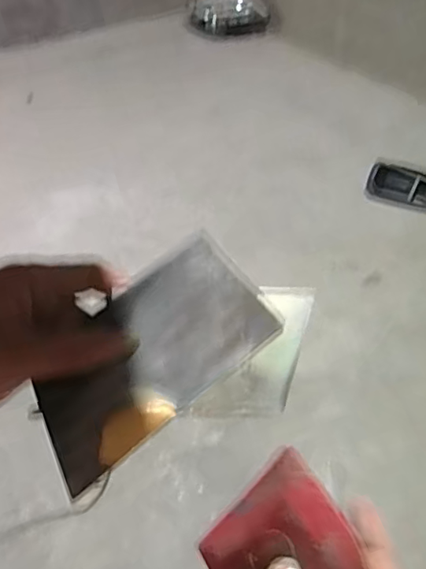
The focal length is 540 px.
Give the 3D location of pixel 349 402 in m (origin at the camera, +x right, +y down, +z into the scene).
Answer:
(0.401, 0.348, 1.530)

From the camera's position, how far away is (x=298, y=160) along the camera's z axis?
2618mm

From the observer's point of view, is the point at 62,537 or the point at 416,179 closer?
the point at 62,537

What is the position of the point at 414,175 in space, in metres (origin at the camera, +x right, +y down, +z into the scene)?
(0.879, -0.468, 2.339)

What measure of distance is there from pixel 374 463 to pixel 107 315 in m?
1.357

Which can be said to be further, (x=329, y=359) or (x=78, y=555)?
(x=329, y=359)

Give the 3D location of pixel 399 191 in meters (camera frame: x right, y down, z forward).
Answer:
(0.809, -0.394, 2.319)

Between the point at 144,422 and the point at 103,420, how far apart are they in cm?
2.1

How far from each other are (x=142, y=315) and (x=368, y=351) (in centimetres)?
148.1

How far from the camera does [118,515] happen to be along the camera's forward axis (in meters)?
1.362

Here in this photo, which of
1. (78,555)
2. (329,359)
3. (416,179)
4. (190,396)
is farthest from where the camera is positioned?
(416,179)

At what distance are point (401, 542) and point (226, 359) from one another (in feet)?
4.357

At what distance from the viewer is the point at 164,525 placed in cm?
132.9

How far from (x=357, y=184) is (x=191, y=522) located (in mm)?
1640

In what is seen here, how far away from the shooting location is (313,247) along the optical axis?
216.2 centimetres

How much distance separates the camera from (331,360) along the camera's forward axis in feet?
5.339

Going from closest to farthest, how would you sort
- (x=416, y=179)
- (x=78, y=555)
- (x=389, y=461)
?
(x=78, y=555), (x=389, y=461), (x=416, y=179)

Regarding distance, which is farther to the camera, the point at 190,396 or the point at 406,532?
the point at 406,532

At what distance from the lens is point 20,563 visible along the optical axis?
1.291m

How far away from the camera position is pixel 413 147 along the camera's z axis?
94.51 inches

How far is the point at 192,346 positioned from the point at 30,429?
4.324ft

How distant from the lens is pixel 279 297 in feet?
1.044

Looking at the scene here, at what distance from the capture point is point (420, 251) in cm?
208.8
